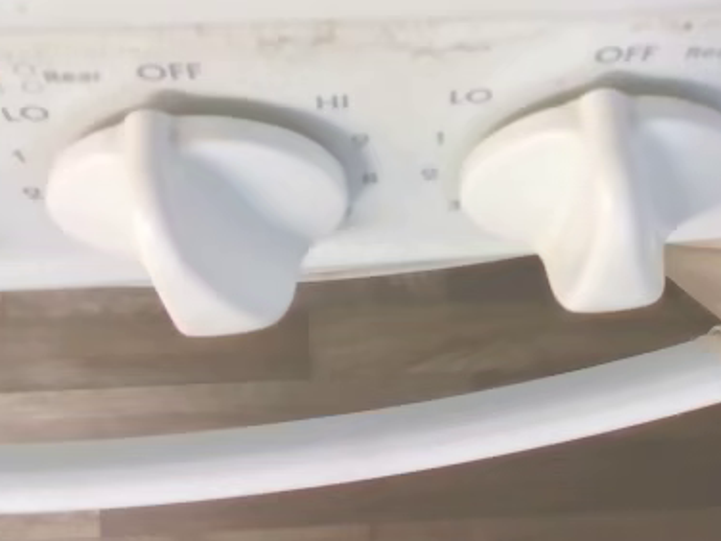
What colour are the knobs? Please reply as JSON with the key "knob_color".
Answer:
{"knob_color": "white"}
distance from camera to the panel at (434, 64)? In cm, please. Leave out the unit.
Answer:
17
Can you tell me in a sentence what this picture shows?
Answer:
It shows a close view of two white knobs on a stove's control panel, with a curved white handle below them and a brownish wood-look floor behind.
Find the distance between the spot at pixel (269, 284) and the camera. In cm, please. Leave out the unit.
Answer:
20
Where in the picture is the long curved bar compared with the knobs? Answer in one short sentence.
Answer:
The long curved bar is below the knobs.
